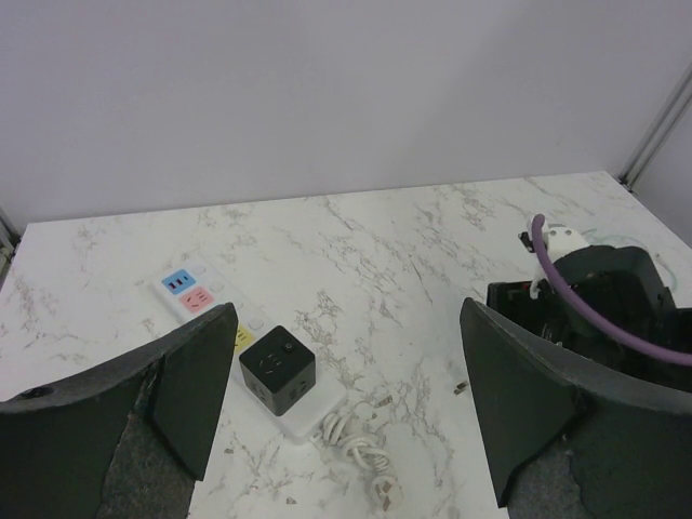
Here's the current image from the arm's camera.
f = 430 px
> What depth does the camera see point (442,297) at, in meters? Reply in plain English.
The depth of point (442,297) is 0.625 meters.
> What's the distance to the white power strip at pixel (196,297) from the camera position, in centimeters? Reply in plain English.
From where the picture was taken, the white power strip at pixel (196,297) is about 55.3 centimeters away.
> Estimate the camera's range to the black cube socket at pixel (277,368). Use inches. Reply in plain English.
Relative to the camera, the black cube socket at pixel (277,368) sits at a depth of 16.9 inches.
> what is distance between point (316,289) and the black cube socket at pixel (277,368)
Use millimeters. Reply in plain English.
As the crow flies, point (316,289) to the black cube socket at pixel (277,368) is 203 millimeters.
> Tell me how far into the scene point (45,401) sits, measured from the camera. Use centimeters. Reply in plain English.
Point (45,401) is at a depth of 6.9 centimeters.
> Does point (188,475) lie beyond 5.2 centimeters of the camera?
Yes.
